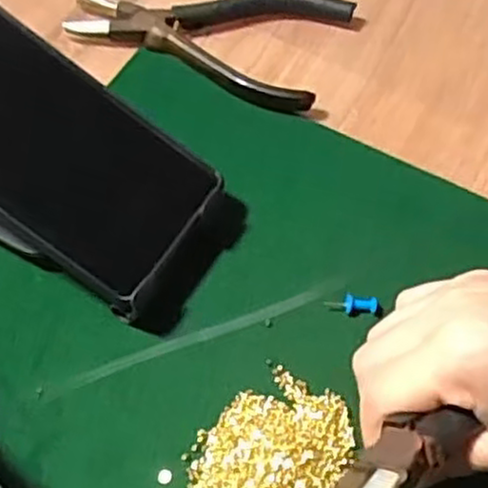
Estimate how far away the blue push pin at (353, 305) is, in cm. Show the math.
Edge pixels: (326, 305), (381, 305)
Physical size ≈ 2.4 cm
Apparent size = 381 - 326 = 55 px
Focal length ≈ 750 px
Depth = focal length · physical size / apparent size = 750 · 2.4 / 55 = 32.7 cm
